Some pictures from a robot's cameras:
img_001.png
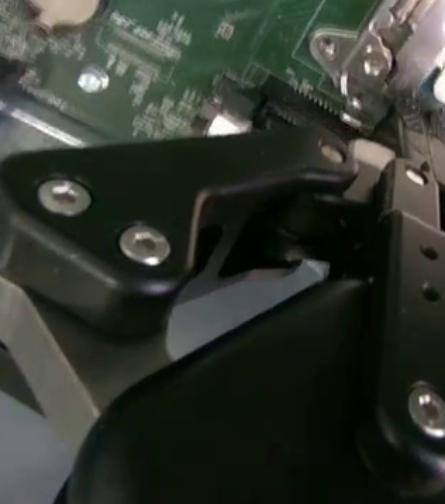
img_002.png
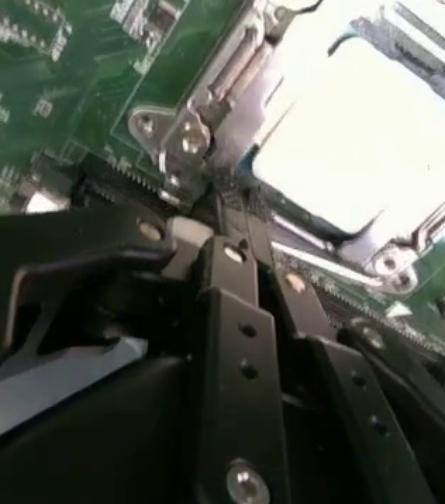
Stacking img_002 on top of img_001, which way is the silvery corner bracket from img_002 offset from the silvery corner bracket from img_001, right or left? Left
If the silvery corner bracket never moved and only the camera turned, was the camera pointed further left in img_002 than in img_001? No
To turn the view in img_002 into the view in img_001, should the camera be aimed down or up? Down
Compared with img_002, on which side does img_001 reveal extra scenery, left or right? Left
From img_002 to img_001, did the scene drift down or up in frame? Up
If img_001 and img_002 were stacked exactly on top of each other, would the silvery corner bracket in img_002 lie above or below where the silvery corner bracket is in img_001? Below
